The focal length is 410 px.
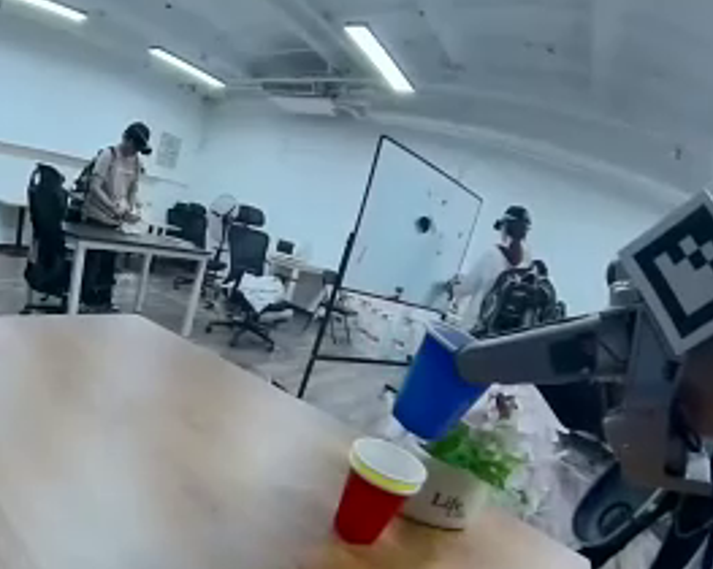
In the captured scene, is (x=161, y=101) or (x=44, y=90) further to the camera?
(x=161, y=101)

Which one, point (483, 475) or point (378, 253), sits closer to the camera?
point (483, 475)

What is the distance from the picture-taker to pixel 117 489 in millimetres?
293

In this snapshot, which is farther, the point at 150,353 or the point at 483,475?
the point at 150,353

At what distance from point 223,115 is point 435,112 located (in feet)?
11.11

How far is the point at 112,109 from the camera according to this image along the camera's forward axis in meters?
5.23

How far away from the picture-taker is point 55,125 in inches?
179.25

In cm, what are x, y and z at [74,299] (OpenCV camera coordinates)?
(-173.6, 1.9, 218.1)

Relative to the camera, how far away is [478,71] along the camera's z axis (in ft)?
16.59

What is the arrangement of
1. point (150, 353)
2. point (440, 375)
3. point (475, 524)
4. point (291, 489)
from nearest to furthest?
point (440, 375) → point (291, 489) → point (475, 524) → point (150, 353)

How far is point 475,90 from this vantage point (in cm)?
504.7

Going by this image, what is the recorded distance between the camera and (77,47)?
4567 millimetres

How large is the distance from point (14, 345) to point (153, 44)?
20.043 feet

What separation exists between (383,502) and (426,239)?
2.70m

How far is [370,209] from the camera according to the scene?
2.54 metres

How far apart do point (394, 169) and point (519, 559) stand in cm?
238.4

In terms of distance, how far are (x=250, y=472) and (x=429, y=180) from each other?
2.65 m

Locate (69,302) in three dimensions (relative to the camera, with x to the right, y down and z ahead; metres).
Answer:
(-1.773, 0.034, 2.169)

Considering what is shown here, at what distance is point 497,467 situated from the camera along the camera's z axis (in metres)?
0.41

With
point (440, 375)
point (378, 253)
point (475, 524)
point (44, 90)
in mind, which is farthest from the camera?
point (44, 90)

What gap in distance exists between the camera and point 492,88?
499.0 cm

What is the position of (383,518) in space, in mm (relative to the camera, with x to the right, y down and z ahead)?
(37, 219, 361)

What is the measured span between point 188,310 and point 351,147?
3.66 metres
